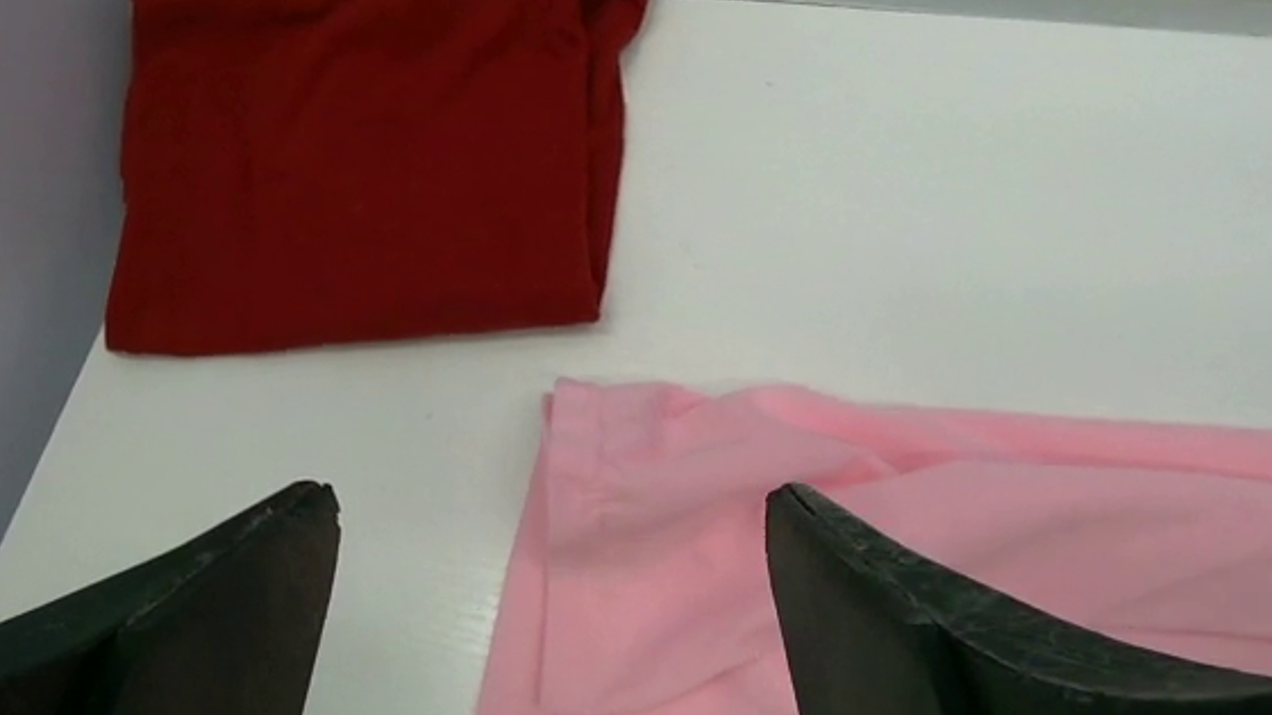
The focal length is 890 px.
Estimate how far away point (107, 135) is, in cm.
45.7
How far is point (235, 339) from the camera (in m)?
0.411
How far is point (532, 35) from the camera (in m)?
0.413
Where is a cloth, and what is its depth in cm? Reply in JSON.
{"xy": [373, 125], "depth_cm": 41.6}
